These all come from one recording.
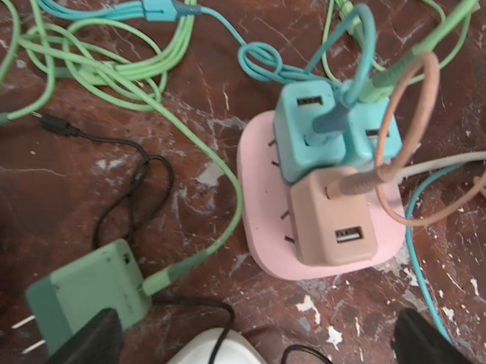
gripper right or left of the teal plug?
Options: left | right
left
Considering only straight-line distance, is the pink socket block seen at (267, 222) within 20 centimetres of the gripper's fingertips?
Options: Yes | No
Yes
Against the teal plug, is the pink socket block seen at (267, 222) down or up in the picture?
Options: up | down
down
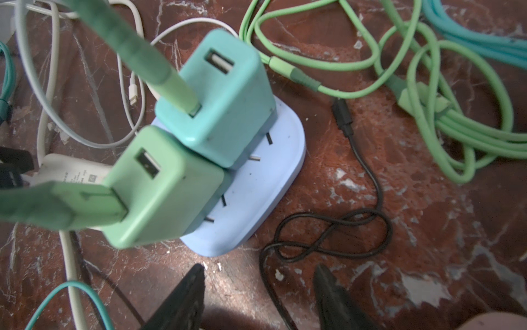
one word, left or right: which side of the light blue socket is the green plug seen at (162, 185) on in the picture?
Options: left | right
left
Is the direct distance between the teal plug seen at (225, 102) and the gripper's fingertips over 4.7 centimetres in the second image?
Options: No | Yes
Yes
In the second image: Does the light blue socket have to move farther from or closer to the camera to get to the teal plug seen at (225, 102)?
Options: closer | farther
closer
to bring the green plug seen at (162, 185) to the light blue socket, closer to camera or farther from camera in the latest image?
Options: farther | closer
farther
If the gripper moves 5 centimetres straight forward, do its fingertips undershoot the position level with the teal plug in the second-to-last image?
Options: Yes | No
Yes
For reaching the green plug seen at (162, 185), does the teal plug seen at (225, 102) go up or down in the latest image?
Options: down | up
down
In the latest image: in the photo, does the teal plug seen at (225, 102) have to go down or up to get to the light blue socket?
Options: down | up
down
